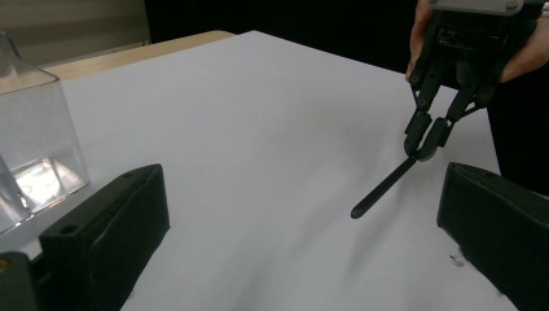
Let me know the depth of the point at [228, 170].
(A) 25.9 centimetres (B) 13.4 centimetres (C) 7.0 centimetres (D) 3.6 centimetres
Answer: A
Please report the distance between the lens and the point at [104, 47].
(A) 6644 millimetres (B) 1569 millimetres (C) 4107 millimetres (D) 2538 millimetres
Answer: B
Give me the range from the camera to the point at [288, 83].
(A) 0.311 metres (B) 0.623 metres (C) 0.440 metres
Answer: C
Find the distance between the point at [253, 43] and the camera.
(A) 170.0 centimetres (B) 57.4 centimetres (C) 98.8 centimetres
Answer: B
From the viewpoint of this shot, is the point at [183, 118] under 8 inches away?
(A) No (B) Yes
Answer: A
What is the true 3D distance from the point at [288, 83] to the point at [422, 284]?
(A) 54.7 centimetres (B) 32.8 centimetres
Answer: B
